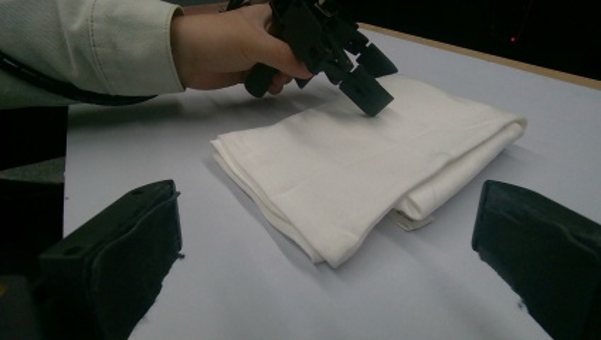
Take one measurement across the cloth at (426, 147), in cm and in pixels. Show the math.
Physical span ≈ 19.7 cm
Opposite edges: (258, 207), (519, 115)
Apparent span = √((519 - 258)² + (207 - 115)²) = 277 px
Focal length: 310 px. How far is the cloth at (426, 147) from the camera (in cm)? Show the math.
Distance from the camera = focal length · physical span / apparent span = 310 · 19.7 / 277 = 22.0 cm
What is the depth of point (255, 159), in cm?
22.2
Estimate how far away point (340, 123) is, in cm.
25.1
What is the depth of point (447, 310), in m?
0.14
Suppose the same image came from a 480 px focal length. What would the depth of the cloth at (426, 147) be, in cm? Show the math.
Distance from the camera = focal length · physical span / apparent span = 480 · 19.7 / 277 = 34.1 cm
